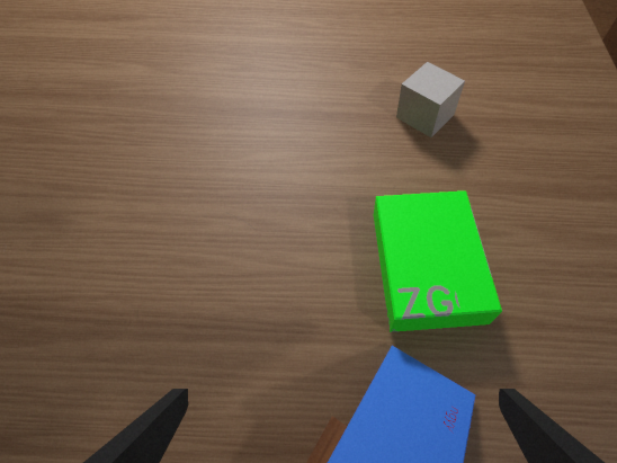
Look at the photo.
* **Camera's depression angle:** 60°
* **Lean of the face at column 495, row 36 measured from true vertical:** 90°
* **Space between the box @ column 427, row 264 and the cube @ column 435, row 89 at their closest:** 2.2 inches
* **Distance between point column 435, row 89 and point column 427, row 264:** 4.5 inches
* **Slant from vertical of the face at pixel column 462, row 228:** 90°
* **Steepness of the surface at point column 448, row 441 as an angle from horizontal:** 37°
